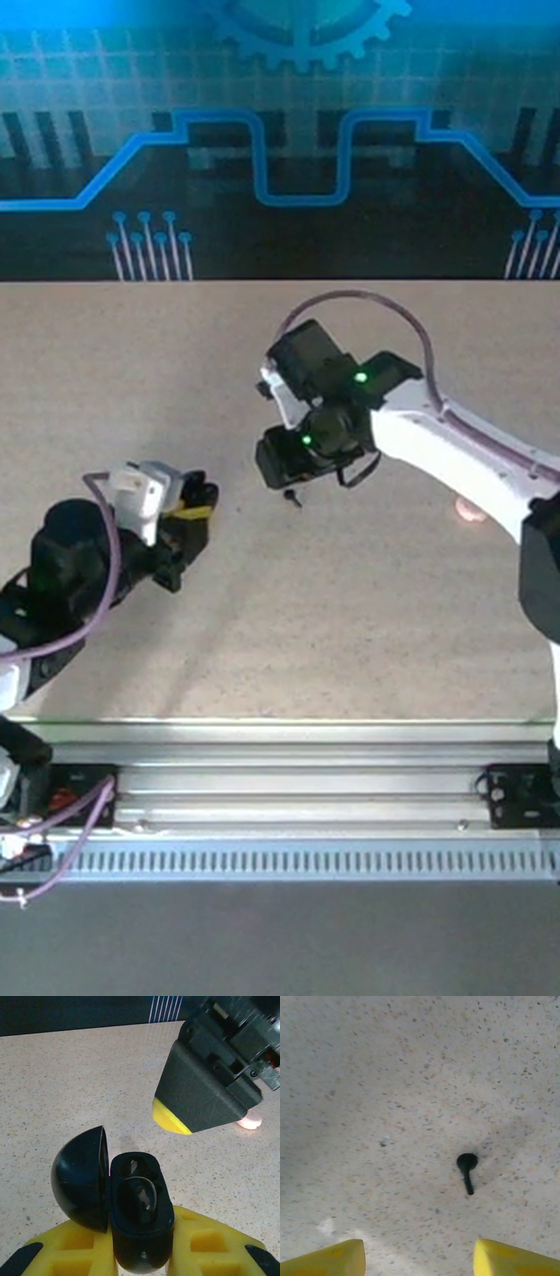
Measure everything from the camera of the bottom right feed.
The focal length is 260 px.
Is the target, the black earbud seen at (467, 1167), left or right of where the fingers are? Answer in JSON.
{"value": "right"}
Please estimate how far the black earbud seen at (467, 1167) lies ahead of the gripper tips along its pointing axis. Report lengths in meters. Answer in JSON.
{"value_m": 0.105}
